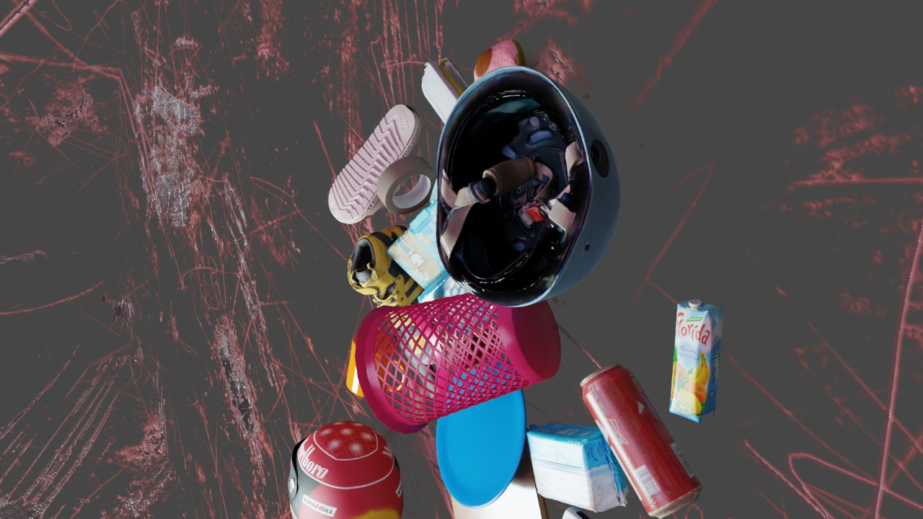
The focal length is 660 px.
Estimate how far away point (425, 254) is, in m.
0.929
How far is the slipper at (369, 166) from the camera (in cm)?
111.6
